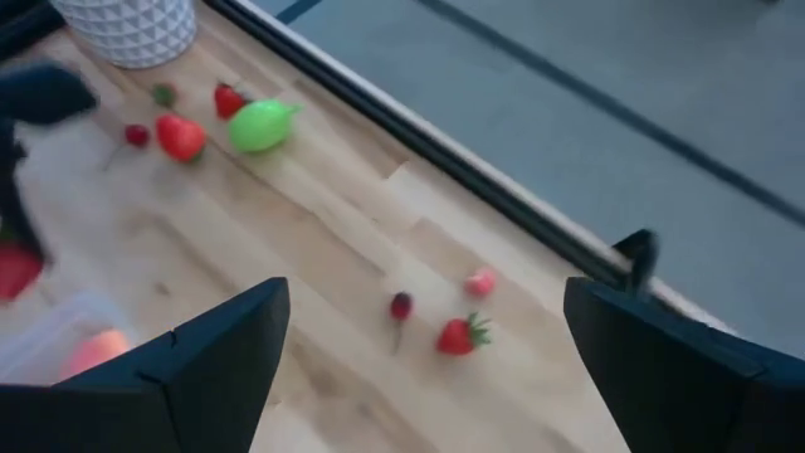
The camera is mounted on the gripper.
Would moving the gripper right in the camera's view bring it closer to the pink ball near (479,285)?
Yes
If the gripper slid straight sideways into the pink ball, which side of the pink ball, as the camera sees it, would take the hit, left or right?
Left
